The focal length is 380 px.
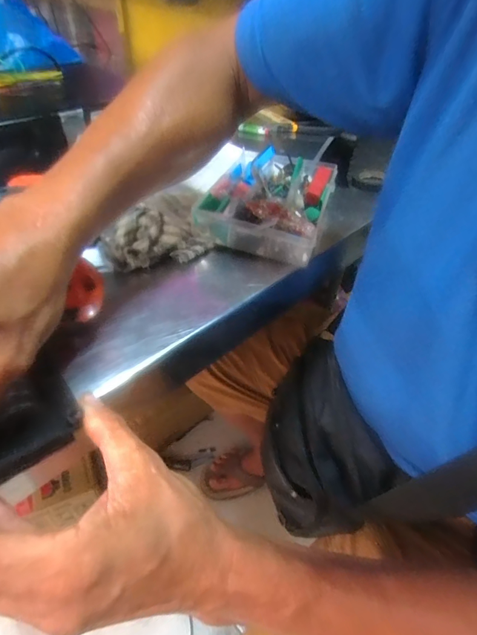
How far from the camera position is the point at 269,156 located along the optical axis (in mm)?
492

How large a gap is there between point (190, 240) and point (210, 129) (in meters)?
0.126

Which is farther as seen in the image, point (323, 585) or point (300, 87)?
point (300, 87)

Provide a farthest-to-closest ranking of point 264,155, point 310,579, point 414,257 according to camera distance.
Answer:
point 264,155
point 414,257
point 310,579

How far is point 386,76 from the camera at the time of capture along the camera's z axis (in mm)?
237

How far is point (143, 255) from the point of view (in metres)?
0.363

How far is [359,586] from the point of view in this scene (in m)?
0.215

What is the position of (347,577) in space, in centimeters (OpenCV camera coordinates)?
(6.3, 15.1, 21.8)

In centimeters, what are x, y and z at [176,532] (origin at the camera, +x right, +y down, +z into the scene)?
(-3.1, 10.9, 19.1)

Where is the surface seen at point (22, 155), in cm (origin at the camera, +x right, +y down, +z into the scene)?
(-26.3, -19.7, 45.8)

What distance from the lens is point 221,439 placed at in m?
1.003

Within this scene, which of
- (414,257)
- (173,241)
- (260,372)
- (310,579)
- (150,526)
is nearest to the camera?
(150,526)

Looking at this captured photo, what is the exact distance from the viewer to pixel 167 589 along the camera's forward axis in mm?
186

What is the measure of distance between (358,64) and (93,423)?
0.897ft

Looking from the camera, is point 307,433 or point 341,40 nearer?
point 341,40

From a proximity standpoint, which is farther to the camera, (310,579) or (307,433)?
(307,433)

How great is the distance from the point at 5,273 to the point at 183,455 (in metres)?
0.887

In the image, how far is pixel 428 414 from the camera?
291mm

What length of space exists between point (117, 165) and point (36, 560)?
20.6 cm

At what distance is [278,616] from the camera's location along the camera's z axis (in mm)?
201

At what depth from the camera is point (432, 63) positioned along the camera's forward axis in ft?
0.713

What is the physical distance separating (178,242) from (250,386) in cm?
28.7

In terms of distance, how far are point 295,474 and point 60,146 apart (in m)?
0.491
